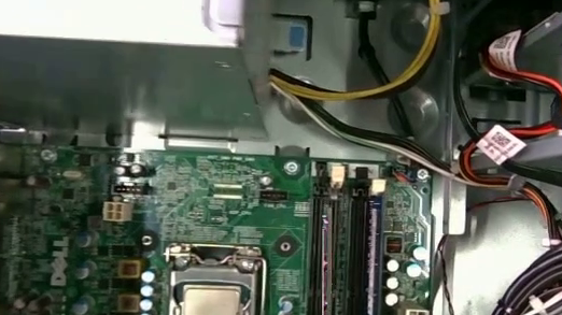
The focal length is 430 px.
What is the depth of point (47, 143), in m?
0.235
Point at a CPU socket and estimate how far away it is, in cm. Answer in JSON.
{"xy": [216, 295], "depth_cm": 22.6}
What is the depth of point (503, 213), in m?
0.254
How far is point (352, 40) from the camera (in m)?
0.250
